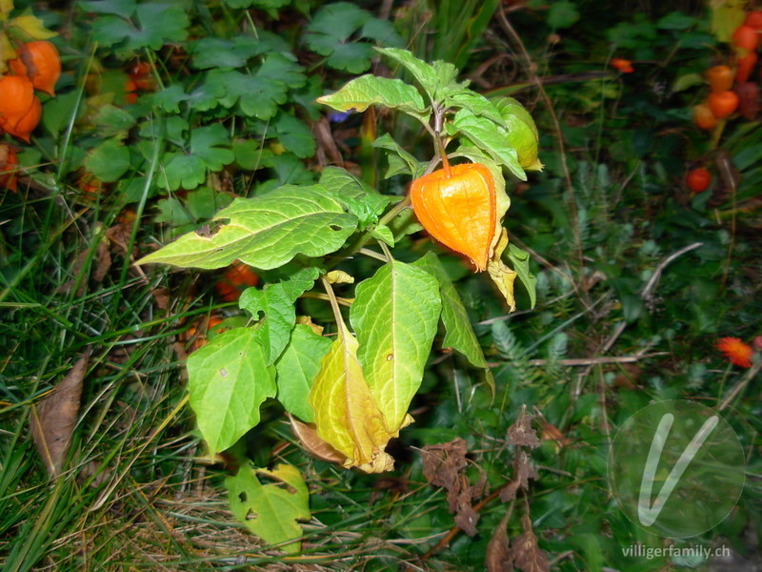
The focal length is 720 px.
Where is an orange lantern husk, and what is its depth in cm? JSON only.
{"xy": [458, 209], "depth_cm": 30.0}
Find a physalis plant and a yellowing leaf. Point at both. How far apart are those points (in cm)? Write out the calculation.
Physalis plant: pixel (384, 303), depth ≈ 33.8 cm
Yellowing leaf: pixel (395, 335), depth ≈ 33.1 cm
Offset in the image plane ≈ 1.5 cm
Depth offset = 33.8 - 33.1 = 0.7 cm
Total distance = √(offset in the image plane² + depth offset²) = √(1.5² + 0.7²) = 1.7 cm
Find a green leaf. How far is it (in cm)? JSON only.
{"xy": [266, 231], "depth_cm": 30.9}
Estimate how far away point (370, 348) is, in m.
0.33
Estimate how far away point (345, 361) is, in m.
0.37
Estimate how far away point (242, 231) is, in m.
0.31
